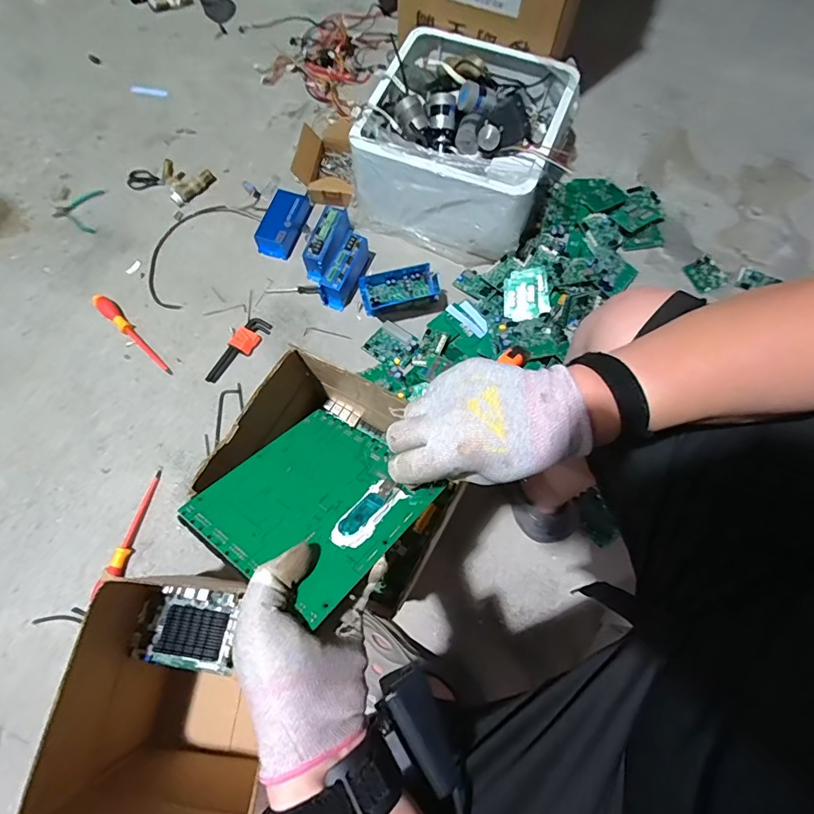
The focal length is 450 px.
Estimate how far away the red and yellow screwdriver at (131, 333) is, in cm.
97.8
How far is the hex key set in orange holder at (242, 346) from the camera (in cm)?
96.1
